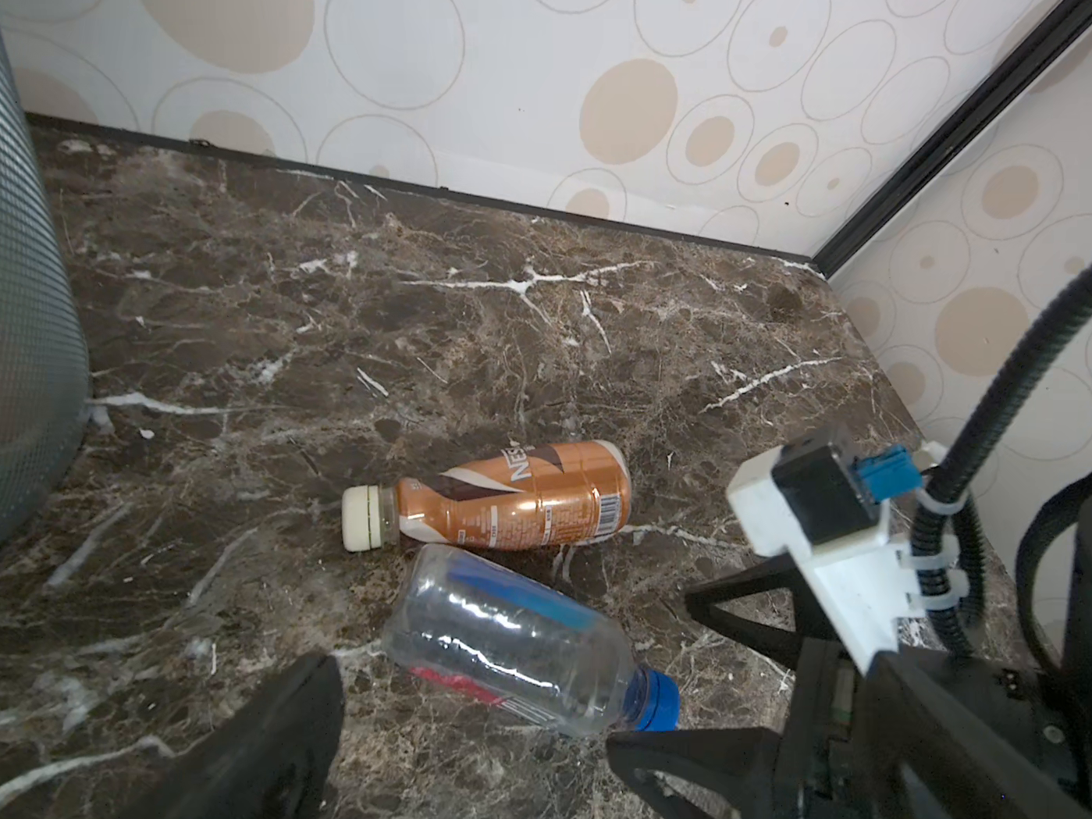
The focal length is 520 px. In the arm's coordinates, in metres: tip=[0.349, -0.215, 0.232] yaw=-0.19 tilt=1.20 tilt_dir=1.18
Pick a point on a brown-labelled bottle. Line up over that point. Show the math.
Brown-labelled bottle: at (510, 507)
Spot straight below the gripper: (380, 790)
Gap right in the picture ≈ 0.033 m
Gap up in the picture ≈ 0.119 m
Picture right, in the arm's axes = (cos(yaw), sin(yaw)) = (cos(-0.19), sin(-0.19)) = (0.982, -0.189)
Picture up, in the arm's axes = (-sin(yaw), cos(yaw)) = (0.189, 0.982)
Move = gap right × picture right + gap up × picture up = 0.033 × (0.982, -0.189) + 0.119 × (0.189, 0.982) = (0.055, 0.111) m
Target = tip + move = (0.349, -0.215) + (0.055, 0.111) = (0.404, -0.104) m
Length of the move = √(0.055² + 0.111²) = 0.124 m
Lined up already (within 0.02 m)? 0.124 ≥ 0.02, so no
